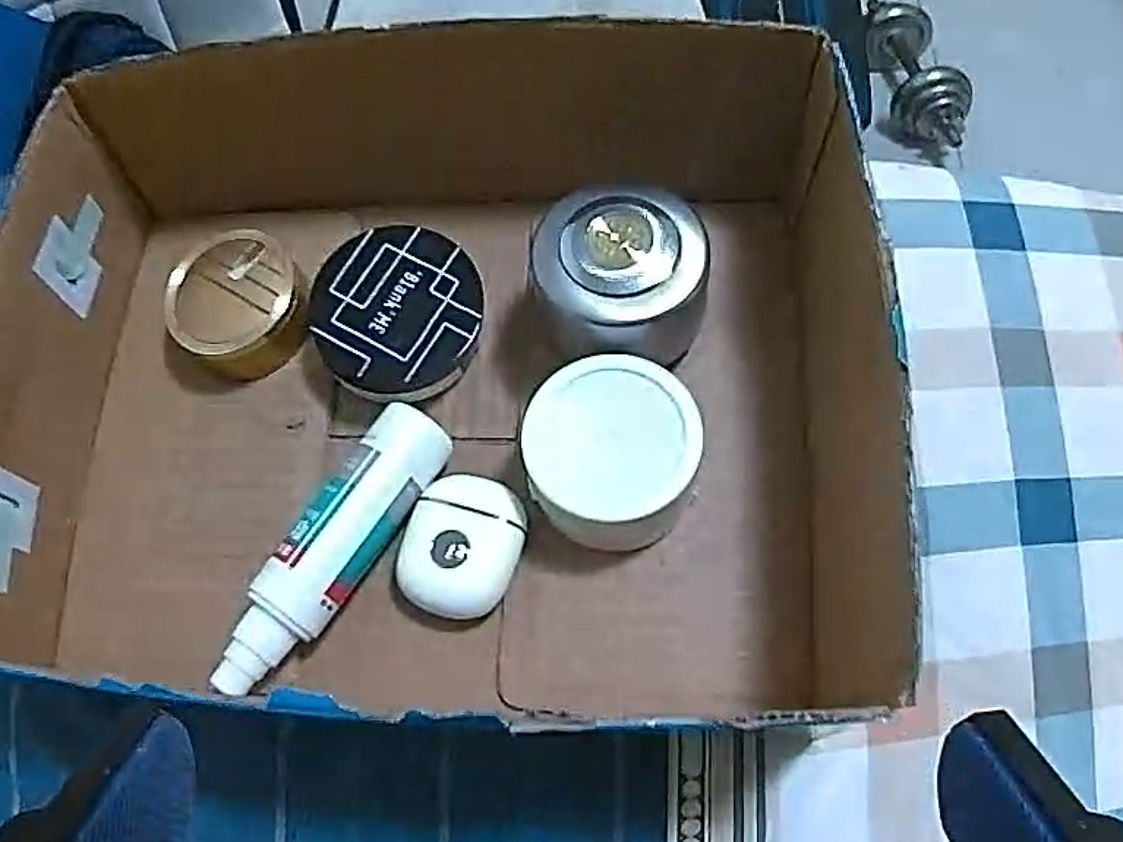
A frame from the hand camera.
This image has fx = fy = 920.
The side of the image the open cardboard box at (864, 403) must move toward to reach the silver puck light is the left.
Vertical direction of the silver puck light from the checked cover at (1084, 491) in the frame: up
Measured along the camera's axes, the move that sends the silver puck light at (618, 264) to where the white tube at (337, 542) is comes to 4.4 inches left, 4.4 inches down and 0.3 inches back.
Left/right direction to push the black tin at (398, 311) to the white jar: right.
